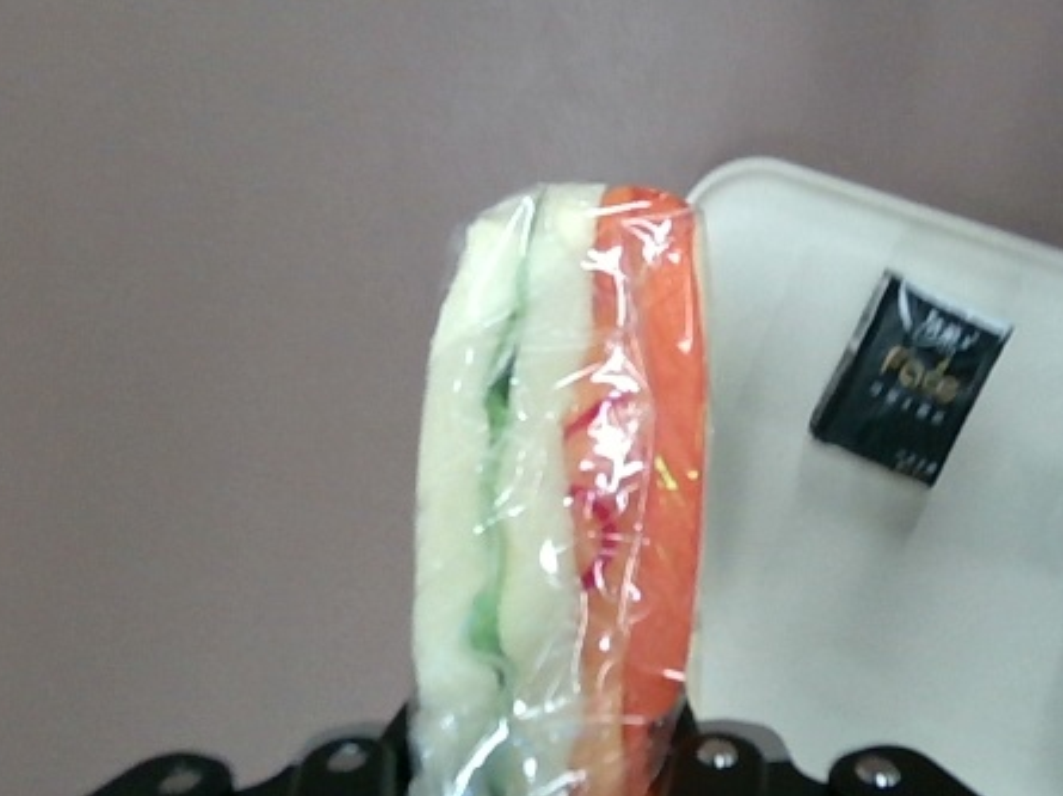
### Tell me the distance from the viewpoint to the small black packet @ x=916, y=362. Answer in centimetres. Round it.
36cm

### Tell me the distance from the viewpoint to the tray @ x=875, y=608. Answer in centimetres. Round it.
40cm

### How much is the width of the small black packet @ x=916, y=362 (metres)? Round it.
0.05m

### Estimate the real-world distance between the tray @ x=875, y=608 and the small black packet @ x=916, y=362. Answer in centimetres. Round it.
12cm

